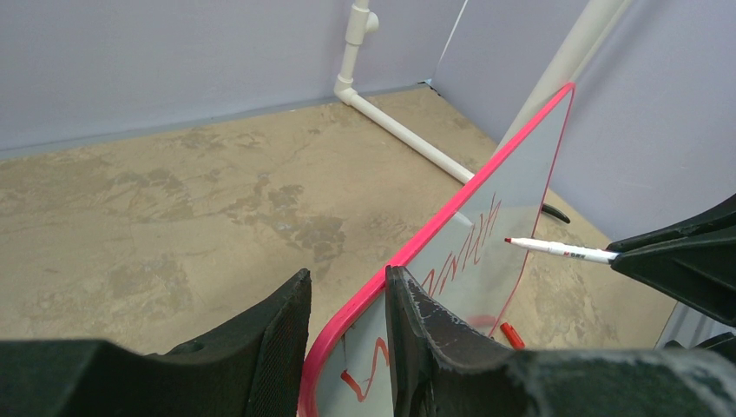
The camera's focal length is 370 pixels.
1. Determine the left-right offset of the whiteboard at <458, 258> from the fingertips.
0.061 metres right
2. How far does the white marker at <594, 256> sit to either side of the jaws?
0.169 metres right
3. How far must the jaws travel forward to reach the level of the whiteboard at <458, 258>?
Around 0.052 metres
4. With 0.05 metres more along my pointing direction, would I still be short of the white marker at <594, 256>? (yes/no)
Yes
